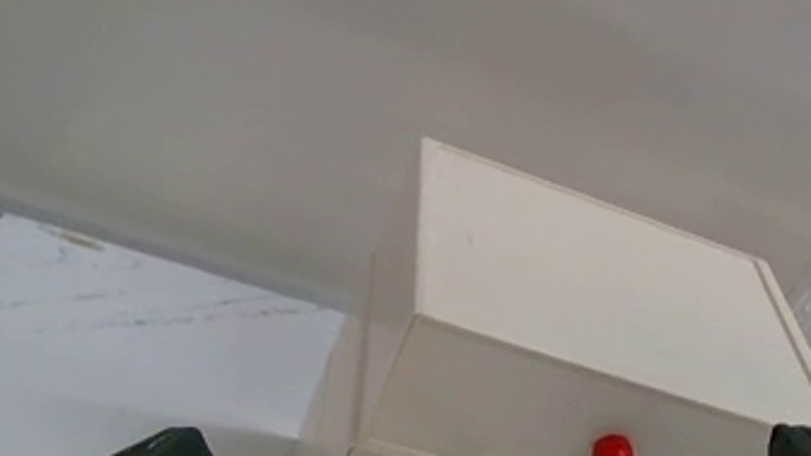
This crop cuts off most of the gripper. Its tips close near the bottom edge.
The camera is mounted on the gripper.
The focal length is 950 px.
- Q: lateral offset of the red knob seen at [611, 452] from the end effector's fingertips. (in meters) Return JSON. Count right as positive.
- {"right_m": 0.049}
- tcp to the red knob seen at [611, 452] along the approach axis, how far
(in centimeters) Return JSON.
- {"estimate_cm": 15.2}
